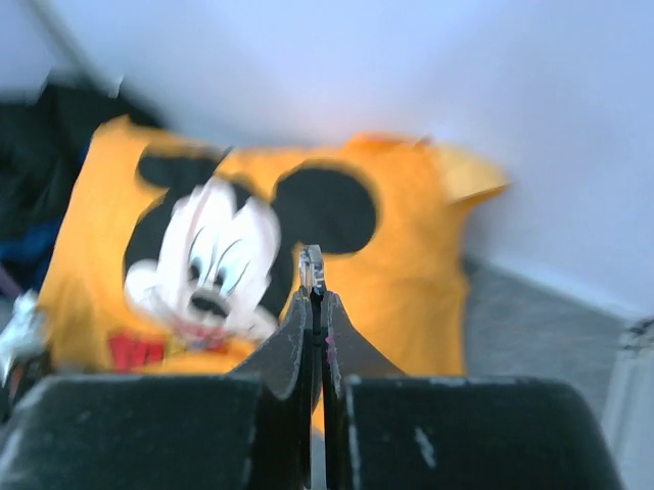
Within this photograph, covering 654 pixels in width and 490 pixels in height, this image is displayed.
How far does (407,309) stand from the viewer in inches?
19.55

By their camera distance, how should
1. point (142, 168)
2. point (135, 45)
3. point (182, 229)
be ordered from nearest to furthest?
point (182, 229) < point (142, 168) < point (135, 45)

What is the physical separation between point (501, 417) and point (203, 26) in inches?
26.89

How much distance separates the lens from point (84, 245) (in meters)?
0.575

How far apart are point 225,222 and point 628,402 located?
1.970ft

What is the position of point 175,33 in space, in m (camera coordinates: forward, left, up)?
(0.640, 0.242, 0.344)

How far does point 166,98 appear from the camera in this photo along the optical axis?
0.839 m

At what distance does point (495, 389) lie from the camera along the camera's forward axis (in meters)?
0.034

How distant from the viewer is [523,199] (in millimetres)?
535

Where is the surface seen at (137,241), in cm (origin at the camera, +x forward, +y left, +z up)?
(55.8, 26.3, 0.6)

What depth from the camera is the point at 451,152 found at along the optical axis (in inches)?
20.69

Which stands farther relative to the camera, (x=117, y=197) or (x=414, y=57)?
(x=117, y=197)

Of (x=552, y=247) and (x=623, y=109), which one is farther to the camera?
(x=552, y=247)

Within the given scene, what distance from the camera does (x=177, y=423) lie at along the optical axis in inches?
1.25

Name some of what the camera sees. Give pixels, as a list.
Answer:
- clear plug (312, 265)

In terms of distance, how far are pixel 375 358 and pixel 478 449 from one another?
5.4 cm

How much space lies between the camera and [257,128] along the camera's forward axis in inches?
29.39

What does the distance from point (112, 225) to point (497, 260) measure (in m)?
0.595
